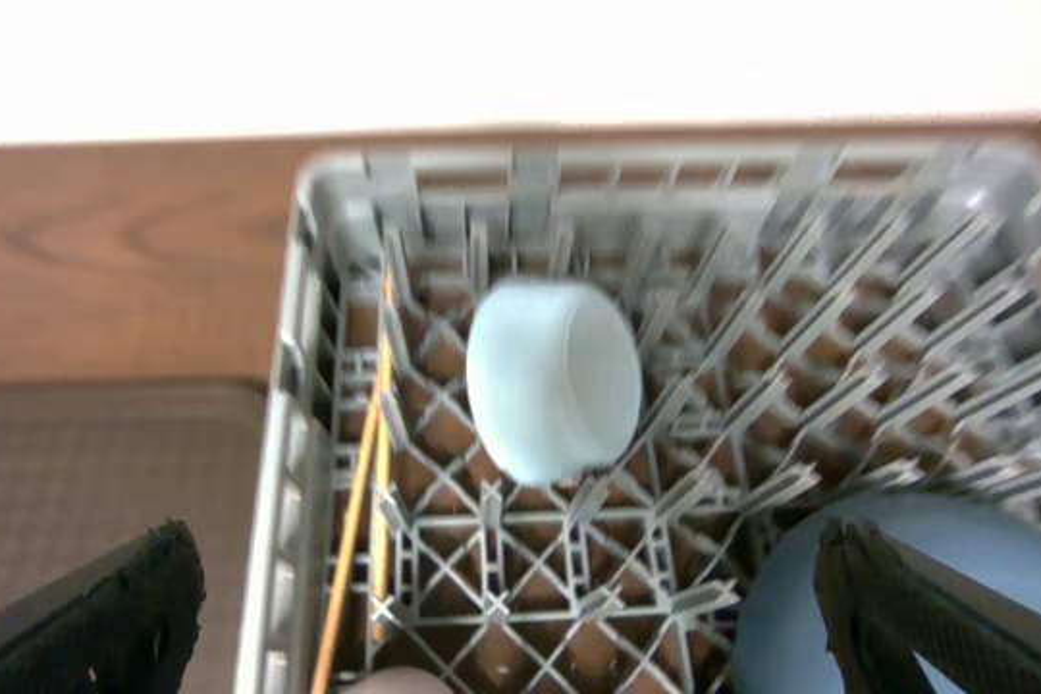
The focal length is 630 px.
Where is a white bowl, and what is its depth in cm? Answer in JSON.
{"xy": [552, 359], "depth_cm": 30.5}
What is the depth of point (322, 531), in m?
0.356
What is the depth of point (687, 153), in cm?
40.6
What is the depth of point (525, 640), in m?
0.344
